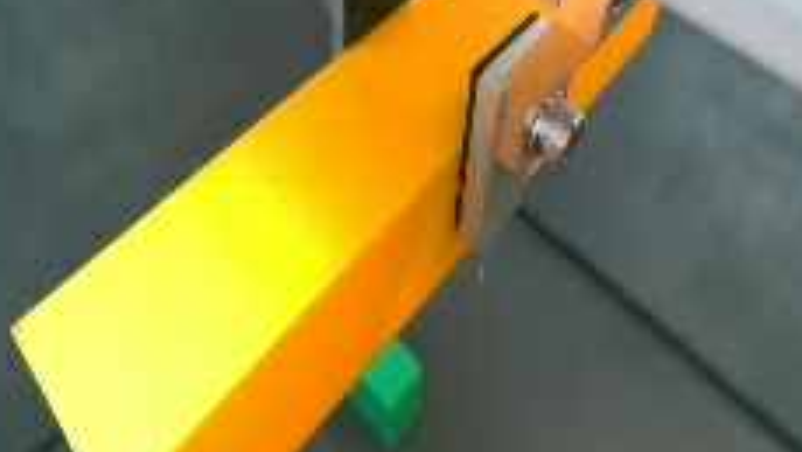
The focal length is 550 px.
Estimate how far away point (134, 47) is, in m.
0.388
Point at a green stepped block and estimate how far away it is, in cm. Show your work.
Pixel: (386, 394)
Edge pixels: (368, 419), (417, 370)
Apparent size = √((417 - 368)² + (419 - 370)²) = 69 px
Physical size ≈ 4.4 cm
Distance from the camera = focal length · physical size / apparent size = 550 · 4.4 / 69 = 35.1 cm
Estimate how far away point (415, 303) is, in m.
0.153
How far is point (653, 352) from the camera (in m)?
0.402
